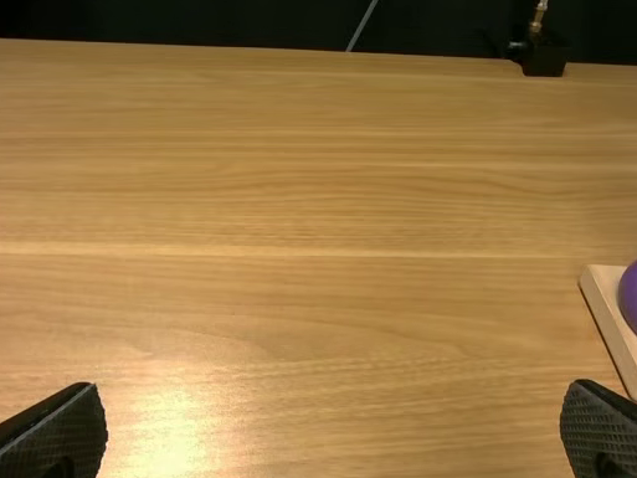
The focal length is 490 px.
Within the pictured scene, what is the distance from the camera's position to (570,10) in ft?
2.106

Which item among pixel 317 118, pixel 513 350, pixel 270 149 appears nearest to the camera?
pixel 513 350

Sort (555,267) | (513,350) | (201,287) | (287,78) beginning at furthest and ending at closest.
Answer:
1. (287,78)
2. (555,267)
3. (201,287)
4. (513,350)

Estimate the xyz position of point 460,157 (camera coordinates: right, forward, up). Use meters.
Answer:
(0.120, 0.411, 0.070)

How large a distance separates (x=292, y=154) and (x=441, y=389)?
23.2 cm

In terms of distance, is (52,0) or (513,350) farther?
(52,0)

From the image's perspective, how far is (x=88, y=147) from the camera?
1.311 ft

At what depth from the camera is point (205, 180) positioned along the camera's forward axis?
370 mm

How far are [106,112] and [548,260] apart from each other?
1.280 ft

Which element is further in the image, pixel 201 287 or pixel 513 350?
pixel 201 287

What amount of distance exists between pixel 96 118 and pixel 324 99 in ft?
0.694

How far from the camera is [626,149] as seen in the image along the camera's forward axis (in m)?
0.435

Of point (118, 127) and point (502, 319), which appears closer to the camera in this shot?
point (502, 319)

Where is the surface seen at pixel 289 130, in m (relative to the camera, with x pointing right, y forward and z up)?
(-0.025, 0.432, 0.096)

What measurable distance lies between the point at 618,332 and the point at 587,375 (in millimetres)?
29

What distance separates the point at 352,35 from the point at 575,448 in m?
0.618

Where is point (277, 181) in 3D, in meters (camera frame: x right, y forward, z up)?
(-0.031, 0.373, 0.044)

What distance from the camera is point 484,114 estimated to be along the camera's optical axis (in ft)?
1.556

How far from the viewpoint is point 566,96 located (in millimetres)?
516

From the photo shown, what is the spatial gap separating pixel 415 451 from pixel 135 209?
0.790 feet

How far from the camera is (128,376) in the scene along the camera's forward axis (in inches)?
9.48

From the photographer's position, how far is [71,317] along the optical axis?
0.267m

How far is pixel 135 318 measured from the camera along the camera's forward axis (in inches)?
10.59
